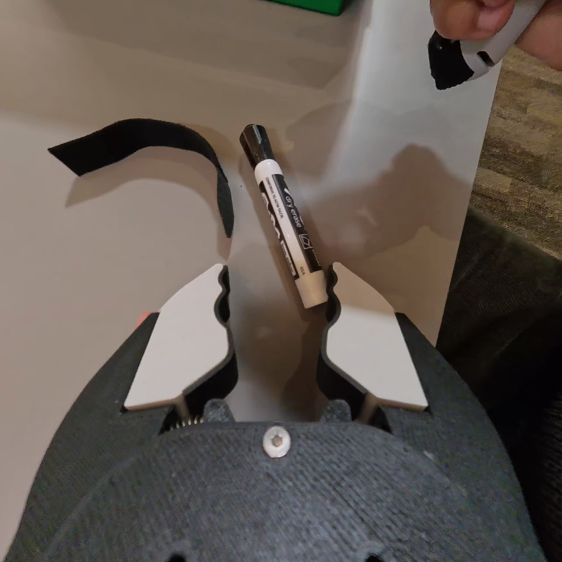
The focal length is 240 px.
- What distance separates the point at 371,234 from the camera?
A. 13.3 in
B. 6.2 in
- B
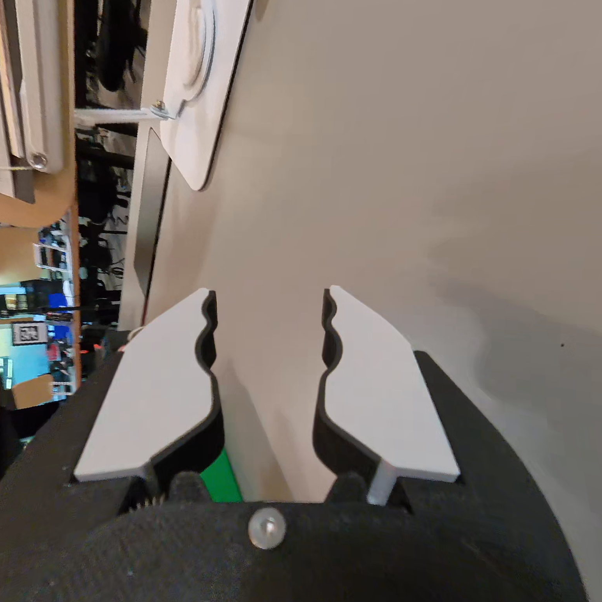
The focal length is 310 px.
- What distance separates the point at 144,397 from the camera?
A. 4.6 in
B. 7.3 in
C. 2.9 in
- C
